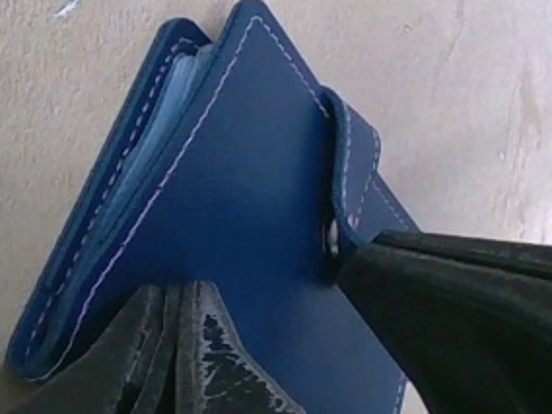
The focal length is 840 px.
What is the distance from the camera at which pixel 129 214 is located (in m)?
0.145

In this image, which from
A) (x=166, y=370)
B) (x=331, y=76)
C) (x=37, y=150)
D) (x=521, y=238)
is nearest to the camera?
(x=166, y=370)

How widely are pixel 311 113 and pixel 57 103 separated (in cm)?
6.1

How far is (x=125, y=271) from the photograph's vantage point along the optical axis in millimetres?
145

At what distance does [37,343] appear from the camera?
0.457 feet

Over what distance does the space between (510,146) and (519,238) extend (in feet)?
0.120

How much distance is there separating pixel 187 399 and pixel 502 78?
0.730 ft

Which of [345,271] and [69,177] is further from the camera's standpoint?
[345,271]

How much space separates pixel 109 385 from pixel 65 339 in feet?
0.160

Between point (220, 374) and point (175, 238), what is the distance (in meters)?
0.057

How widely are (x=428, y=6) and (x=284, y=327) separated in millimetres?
111

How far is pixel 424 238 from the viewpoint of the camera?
0.169 meters

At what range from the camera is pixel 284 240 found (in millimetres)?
177

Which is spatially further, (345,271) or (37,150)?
(345,271)

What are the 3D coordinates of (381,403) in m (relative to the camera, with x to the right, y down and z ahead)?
(0.026, 0.049, 0.215)

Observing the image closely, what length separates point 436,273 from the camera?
0.509 ft

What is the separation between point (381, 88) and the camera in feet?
0.735

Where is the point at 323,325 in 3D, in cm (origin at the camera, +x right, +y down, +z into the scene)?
(1.0, 2.6, 19.1)

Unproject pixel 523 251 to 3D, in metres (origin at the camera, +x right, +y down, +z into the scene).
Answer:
(0.045, 0.008, 0.155)

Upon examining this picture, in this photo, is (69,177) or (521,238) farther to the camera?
(521,238)

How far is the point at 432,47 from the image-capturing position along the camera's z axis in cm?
24.4

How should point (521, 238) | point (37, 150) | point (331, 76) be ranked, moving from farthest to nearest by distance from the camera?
point (521, 238) > point (331, 76) > point (37, 150)

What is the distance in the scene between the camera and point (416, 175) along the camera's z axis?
0.245 metres
